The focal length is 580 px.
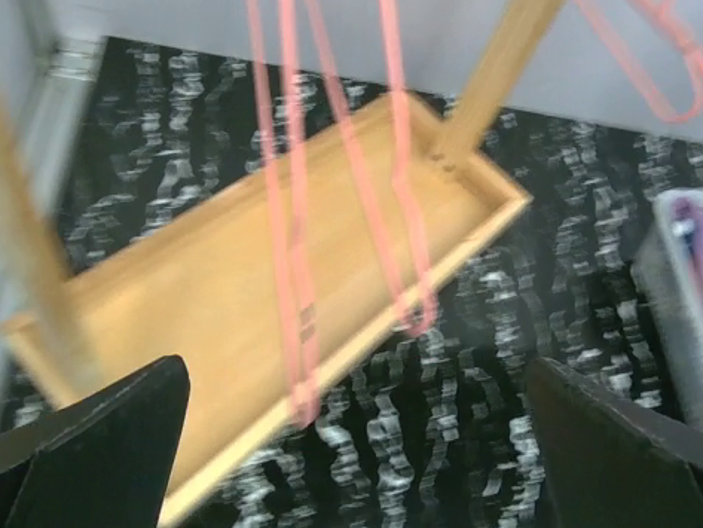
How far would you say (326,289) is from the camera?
26.41 inches

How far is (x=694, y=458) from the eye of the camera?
7.6cm

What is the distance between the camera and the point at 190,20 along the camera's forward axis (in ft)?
2.566

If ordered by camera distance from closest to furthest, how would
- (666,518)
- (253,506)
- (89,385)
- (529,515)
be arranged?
1. (666,518)
2. (89,385)
3. (253,506)
4. (529,515)

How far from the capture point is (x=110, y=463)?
0.330ft

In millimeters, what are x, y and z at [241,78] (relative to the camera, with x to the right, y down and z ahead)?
(-151, -256, 816)

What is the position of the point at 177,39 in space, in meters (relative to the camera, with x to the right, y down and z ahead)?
(-0.237, -0.305, 0.808)

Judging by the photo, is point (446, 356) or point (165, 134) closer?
point (446, 356)

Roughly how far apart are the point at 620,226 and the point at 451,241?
284mm

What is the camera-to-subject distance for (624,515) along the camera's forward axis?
90mm

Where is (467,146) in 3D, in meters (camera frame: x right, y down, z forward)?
(0.148, -0.149, 0.741)

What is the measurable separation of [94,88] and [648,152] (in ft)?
2.742

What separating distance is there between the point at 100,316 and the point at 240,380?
157 millimetres

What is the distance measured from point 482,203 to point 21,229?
0.629 meters

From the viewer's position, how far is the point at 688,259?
68.9cm

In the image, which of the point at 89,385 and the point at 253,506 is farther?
the point at 253,506

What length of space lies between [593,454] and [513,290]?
2.142ft

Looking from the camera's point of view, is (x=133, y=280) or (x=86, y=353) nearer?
(x=86, y=353)

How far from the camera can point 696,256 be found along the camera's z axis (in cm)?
68.8

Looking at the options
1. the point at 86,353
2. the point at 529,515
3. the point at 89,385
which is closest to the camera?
the point at 86,353

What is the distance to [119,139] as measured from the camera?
2.359 ft

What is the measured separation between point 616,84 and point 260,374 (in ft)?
2.256

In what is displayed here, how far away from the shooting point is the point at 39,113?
733mm
